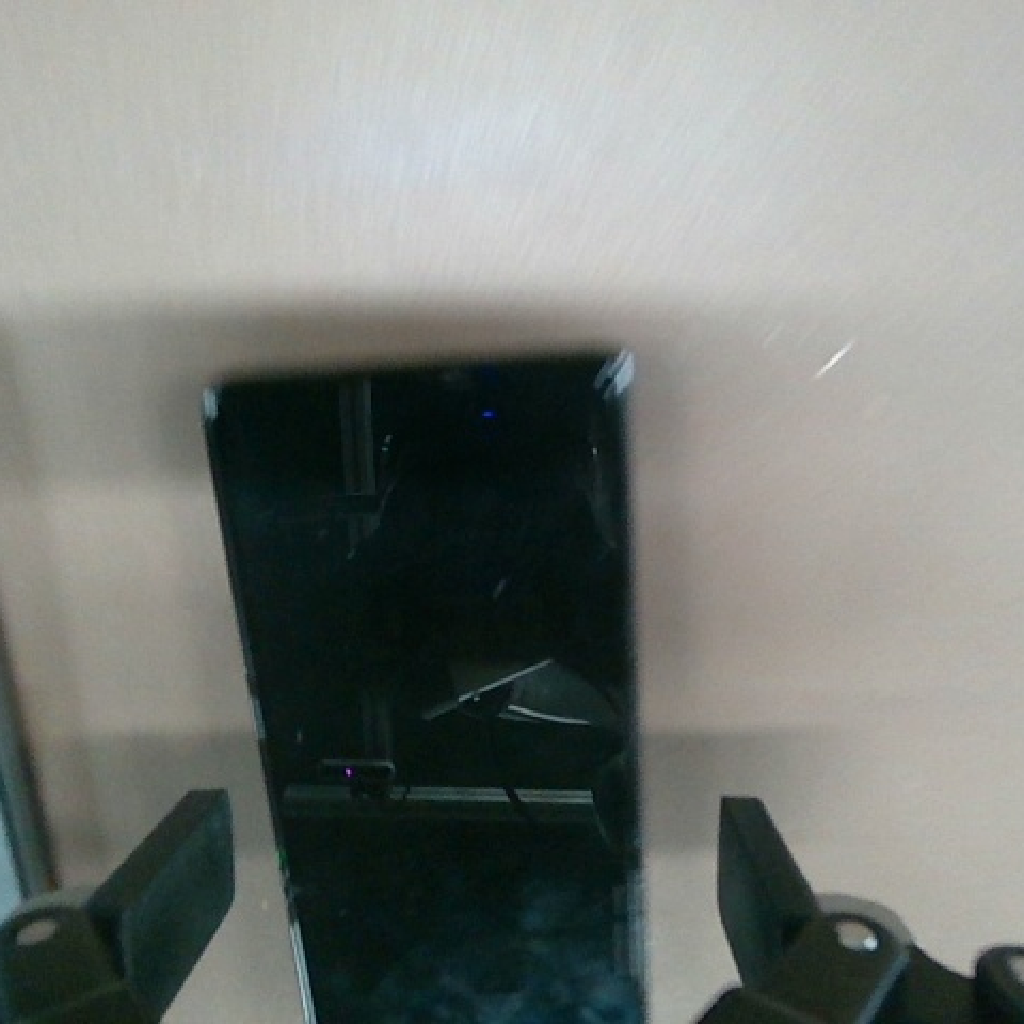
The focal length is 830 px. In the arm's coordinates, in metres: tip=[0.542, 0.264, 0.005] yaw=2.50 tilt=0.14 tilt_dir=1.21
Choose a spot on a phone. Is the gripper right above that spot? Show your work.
Phone: at (427, 517)
Going straight down, the gripper lands at: (484, 815)
Error right in the picture ≈ -0.008 m
Error up in the picture ≈ 0.063 m
Picture right, in the arm's axes = (cos(yaw), sin(yaw)) = (cos(2.50), sin(2.50)) = (-0.801, 0.598)
Picture up, in the arm's axes = (-sin(yaw), cos(yaw)) = (-0.598, -0.801)
Move = error right × picture right + error up × picture up = -0.008 × (-0.801, 0.598) + 0.063 × (-0.598, -0.801) = (-0.031, -0.055) m
Target = tip + move = (0.542, 0.264) + (-0.031, -0.055) = (0.511, 0.209) m
Distance to move = √((-0.031)² + (-0.055)²) = 0.063 m
Lined up (within 0.02 m)? 0.063 ≥ 0.02, so no
